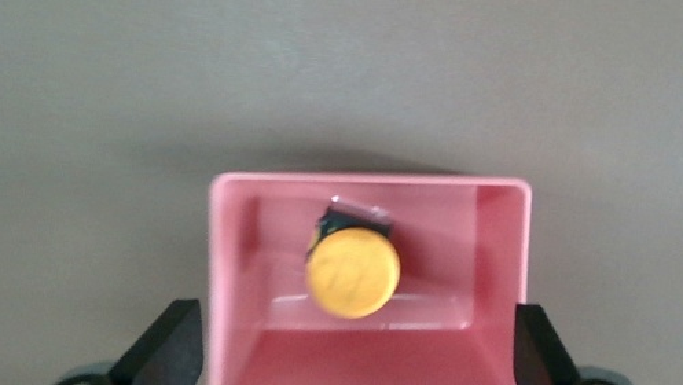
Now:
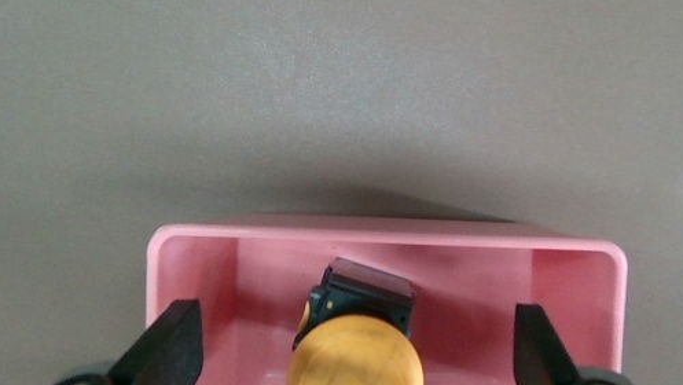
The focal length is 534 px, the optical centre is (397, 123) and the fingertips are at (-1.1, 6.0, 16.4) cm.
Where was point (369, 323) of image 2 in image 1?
[362, 232]
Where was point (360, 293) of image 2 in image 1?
[354, 218]
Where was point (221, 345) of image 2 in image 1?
[250, 267]
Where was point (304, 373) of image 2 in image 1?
[319, 266]
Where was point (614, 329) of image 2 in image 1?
[522, 237]
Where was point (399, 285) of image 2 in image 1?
[380, 216]
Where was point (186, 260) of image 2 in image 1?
[234, 199]
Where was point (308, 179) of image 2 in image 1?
[310, 143]
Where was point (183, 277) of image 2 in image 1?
[233, 210]
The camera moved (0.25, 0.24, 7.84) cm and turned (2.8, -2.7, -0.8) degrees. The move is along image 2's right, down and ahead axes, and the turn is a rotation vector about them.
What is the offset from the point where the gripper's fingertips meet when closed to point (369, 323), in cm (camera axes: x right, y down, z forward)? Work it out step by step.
Same point in image 1: (362, 232)
Lens distortion: small
With the camera's turn undone = (362, 232) rotated by (-2.8, 2.7, 0.8) degrees = (385, 259)
Disparity in y = 259 - 323 = -64 px
Pixels from centre = 259 - 123 = 136 px
Depth = (focal length * move down - pixels from centre * move ahead) / disparity = (534 * 0.24 - 136 * 7.84) / (-64) = (128.16 - 1066.24) / (-64) = -938.08 / (-64) = 14.7 cm
Right of the camera = (x - centre x) * depth / focal length = (369 - 397) * 14.7 / 534 = -0.8 cm
Down from the camera = (y - centre y) * depth / focal length = (323 - 123) * 14.7 / 534 = 5.5 cm
Offset = (right, down, depth) - fingertips = (-0.8, 5.5, 14.7) - (-1.1, 6.0, 16.4) = (0.3, -0.5, -1.7) cm
Is that point where the fingertips would close? yes
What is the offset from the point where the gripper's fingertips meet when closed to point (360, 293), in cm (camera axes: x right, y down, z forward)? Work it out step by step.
Same point in image 1: (354, 218)
Lens distortion: small
With the camera's turn undone = (354, 218) rotated by (-2.8, 2.7, 0.8) degrees = (377, 244)
Disparity in y = 244 - 293 = -49 px
Pixels from centre = 244 - 123 = 121 px
Depth = (focal length * move down - pixels from centre * move ahead) / disparity = (534 * 0.24 - 121 * 7.84) / (-49) = (128.16 - 948.64) / (-49) = -820.48 / (-49) = 16.7 cm
Right of the camera = (x - centre x) * depth / focal length = (360 - 397) * 16.7 / 534 = -1.2 cm
Down from the camera = (y - centre y) * depth / focal length = (293 - 123) * 16.7 / 534 = 5.3 cm
Offset = (right, down, depth) - fingertips = (-1.2, 5.3, 16.7) - (-1.1, 6.0, 16.4) = (-0.1, -0.7, 0.3) cm
Is that point where the fingertips would close? yes
